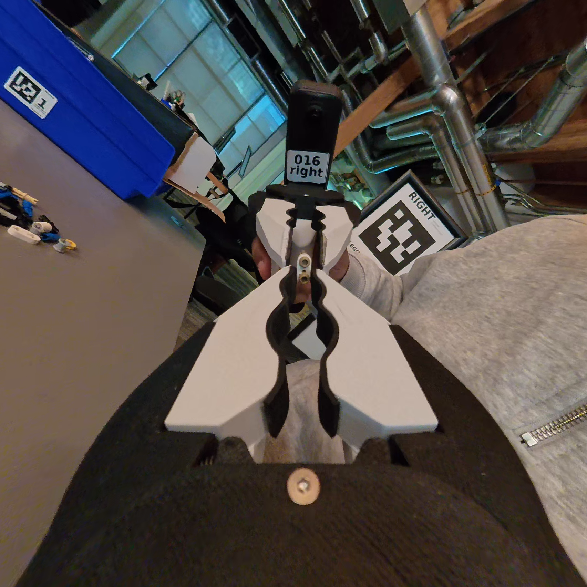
Prompt: Is it more than 0.9 in from the camera to point (173,486)? Yes or no?
Response: yes

Prompt: Is it more than 9 in from the camera to the tan pin at pixel (304,278)? Yes or no?
Response: no

Prompt: Is it more than 9 in from the camera to point (68,151)? Yes or no?
Response: yes

